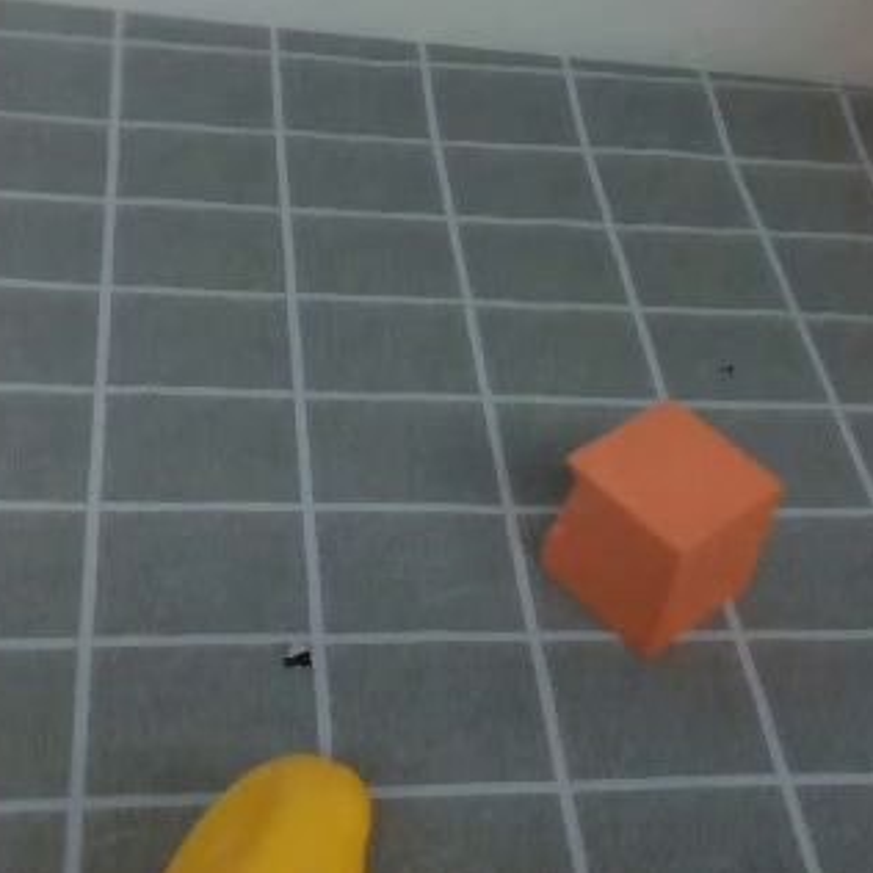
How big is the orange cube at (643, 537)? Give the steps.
Physical size: about 5.3 cm
Edges: (587, 604), (727, 440)
Size in pixels = sqrt((727 - 587)^2 + (604 - 440)^2) = 216 px
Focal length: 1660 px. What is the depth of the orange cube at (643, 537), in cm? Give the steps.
Distance from the camera = focal length * physical size / size in pixels = 1660 * 5.3 / 216 = 40.7 cm
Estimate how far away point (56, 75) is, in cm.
55.3
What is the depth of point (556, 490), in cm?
44.4
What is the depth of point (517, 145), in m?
0.568
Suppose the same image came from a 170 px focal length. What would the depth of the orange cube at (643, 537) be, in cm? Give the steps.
Distance from the camera = focal length * physical size / size in pixels = 170 * 5.3 / 216 = 4.2 cm
